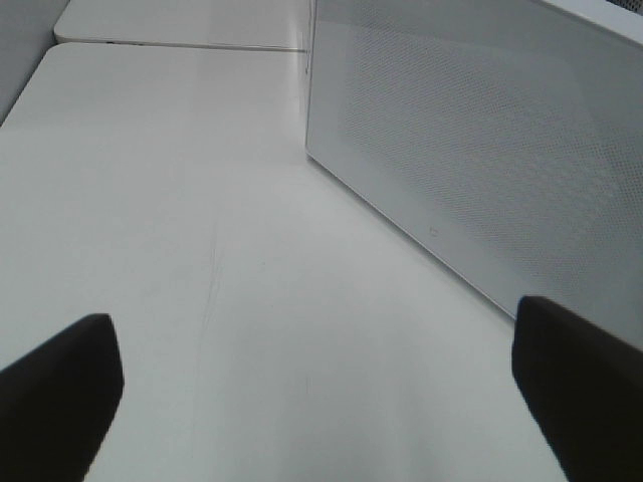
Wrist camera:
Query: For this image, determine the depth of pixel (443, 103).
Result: 0.373 meters
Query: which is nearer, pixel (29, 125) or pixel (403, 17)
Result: pixel (403, 17)
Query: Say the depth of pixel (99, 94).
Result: 0.629 meters
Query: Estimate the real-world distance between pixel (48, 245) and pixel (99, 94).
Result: 0.248 meters
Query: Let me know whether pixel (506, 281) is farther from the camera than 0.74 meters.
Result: no
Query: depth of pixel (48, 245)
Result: 0.461 meters
